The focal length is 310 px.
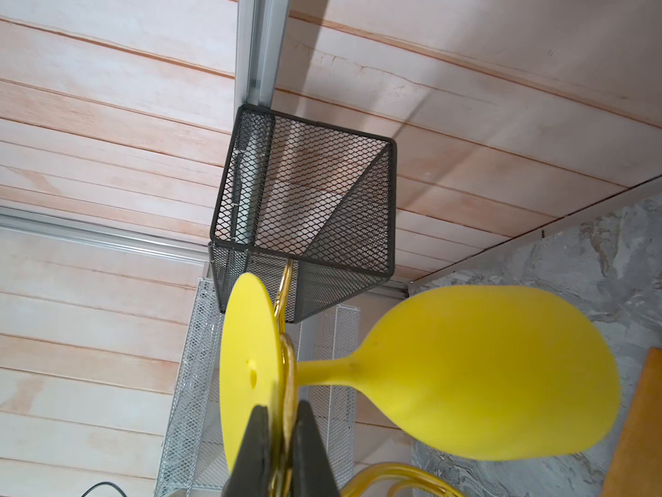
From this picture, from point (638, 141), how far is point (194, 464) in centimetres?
66.0

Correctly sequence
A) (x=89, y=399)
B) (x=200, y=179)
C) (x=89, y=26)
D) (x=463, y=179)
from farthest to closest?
(x=89, y=399) > (x=200, y=179) > (x=463, y=179) > (x=89, y=26)

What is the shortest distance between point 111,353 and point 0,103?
424mm

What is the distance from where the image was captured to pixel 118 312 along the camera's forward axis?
550mm

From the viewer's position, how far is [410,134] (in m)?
0.32

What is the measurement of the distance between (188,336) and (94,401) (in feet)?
0.74

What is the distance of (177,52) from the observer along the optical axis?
0.814 feet

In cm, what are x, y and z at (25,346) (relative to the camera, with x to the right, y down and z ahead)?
(-57.6, 17.3, 48.6)

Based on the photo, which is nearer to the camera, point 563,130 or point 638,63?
point 638,63

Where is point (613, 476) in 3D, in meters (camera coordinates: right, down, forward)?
(0.236, 0.181, 0.317)

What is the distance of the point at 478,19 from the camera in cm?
22.7

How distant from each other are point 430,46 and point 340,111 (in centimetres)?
8.6

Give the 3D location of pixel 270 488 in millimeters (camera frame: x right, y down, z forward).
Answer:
(-14, 50, 67)

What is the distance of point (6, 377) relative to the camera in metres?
0.47

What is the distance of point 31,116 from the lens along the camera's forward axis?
1.020ft

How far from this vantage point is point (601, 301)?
36.2 cm

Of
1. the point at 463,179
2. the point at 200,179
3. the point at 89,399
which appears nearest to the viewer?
the point at 463,179

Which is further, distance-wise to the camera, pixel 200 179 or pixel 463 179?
pixel 200 179

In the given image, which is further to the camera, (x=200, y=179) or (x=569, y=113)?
(x=200, y=179)

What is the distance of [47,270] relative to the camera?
526 millimetres

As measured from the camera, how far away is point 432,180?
382 millimetres

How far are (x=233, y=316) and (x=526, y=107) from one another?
29.4 centimetres

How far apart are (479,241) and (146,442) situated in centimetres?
65.0
